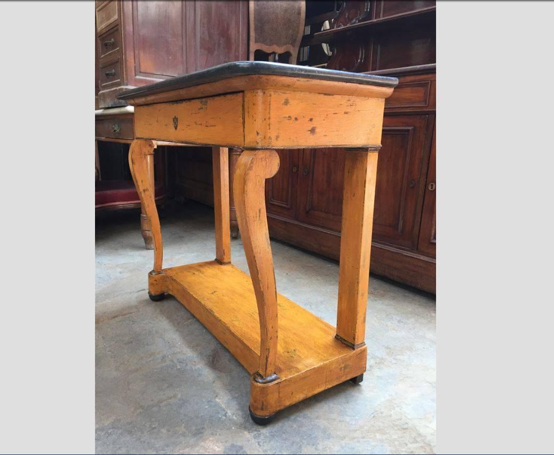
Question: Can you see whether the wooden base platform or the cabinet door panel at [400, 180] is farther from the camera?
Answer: cabinet door panel

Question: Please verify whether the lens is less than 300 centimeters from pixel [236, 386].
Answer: Yes

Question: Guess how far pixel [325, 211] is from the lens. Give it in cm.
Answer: 247

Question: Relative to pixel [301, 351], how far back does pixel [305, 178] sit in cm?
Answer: 119

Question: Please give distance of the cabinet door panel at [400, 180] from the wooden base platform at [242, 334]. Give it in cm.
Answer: 102

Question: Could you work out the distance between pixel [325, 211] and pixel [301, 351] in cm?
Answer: 118

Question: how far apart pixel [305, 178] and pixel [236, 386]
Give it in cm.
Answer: 138

